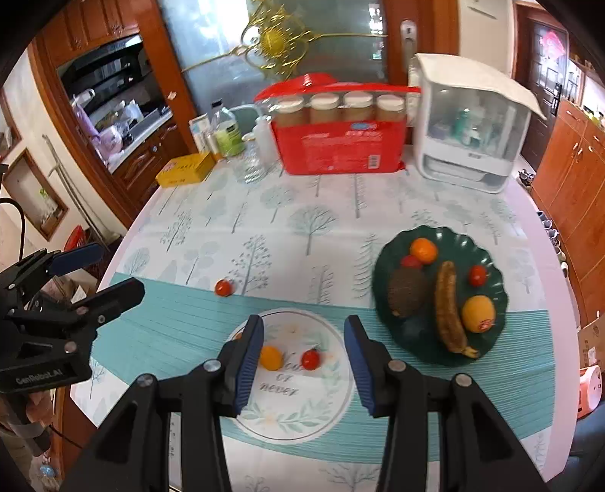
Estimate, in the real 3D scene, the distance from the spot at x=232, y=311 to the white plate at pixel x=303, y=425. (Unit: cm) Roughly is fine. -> 21 cm.
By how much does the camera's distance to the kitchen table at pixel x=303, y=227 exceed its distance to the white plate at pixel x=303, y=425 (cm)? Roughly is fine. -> 21 cm.
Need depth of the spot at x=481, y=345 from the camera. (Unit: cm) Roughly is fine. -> 24 cm.
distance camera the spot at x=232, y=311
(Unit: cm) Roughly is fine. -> 36 cm.
